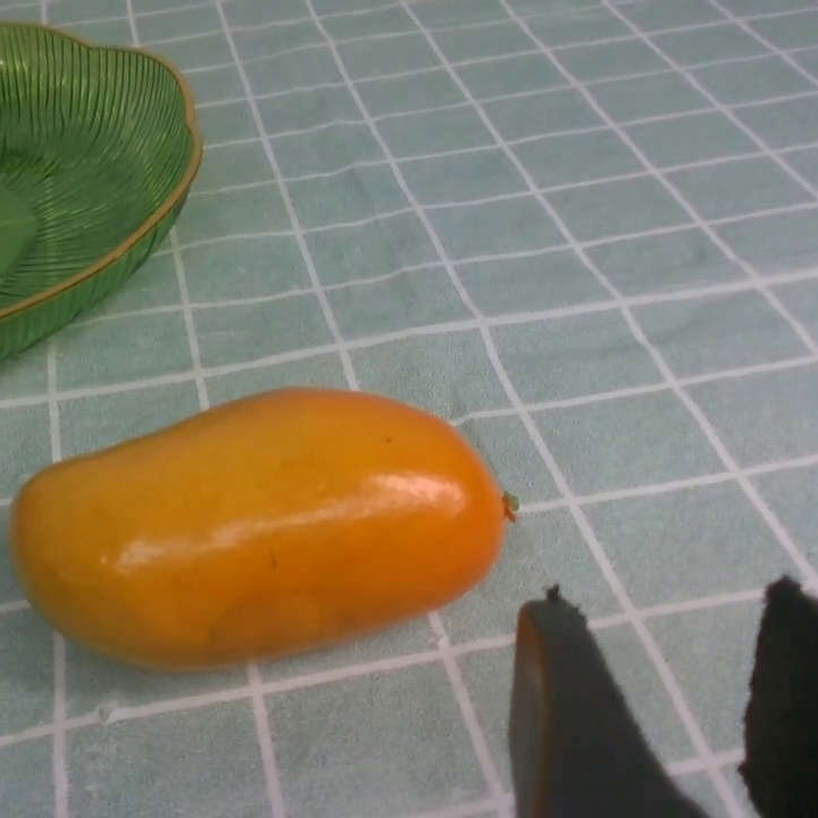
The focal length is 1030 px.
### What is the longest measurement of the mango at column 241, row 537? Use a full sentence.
The real-world length of the mango at column 241, row 537 comes to approximately 11.2 cm.

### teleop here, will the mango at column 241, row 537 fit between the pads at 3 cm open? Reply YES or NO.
NO

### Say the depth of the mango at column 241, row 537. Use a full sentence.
In camera coordinates, the mango at column 241, row 537 has a depth of 22.7 cm.

